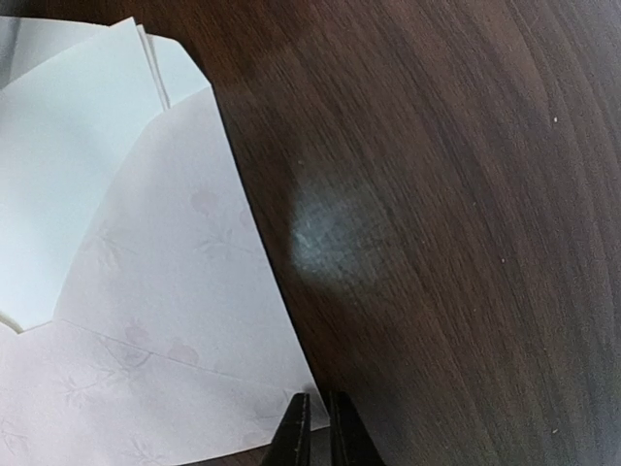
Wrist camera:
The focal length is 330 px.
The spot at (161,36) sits 8.2 cm from the camera.
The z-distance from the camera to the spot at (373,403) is 9.7 cm.
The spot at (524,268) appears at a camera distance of 10.4 cm.
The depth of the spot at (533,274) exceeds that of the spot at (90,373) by 2.4 cm.
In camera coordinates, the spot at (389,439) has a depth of 9.9 cm.
